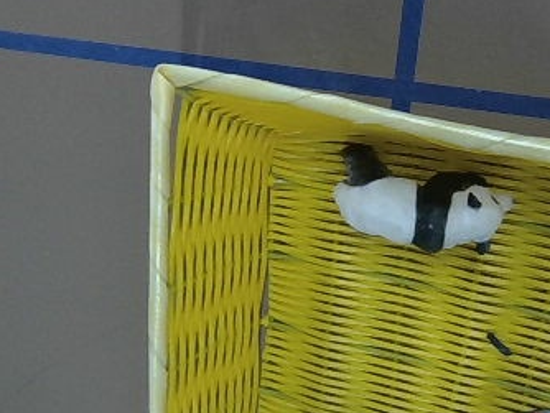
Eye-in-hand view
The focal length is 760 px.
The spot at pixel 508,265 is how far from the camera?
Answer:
Depth: 37.8 cm.
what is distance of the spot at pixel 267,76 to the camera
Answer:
Depth: 40.1 cm.
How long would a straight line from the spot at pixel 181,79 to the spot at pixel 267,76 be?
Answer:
Straight line: 6.7 cm.
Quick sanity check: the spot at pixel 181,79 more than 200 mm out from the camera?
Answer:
yes
